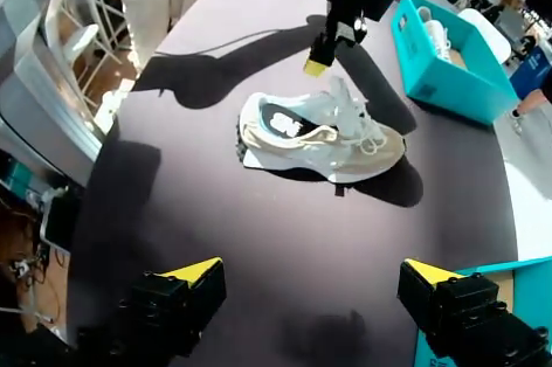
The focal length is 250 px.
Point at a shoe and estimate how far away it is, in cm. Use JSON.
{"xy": [324, 132], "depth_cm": 33.4}
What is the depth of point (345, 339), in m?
0.321
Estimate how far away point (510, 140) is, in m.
1.819
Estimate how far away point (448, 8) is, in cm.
287.6
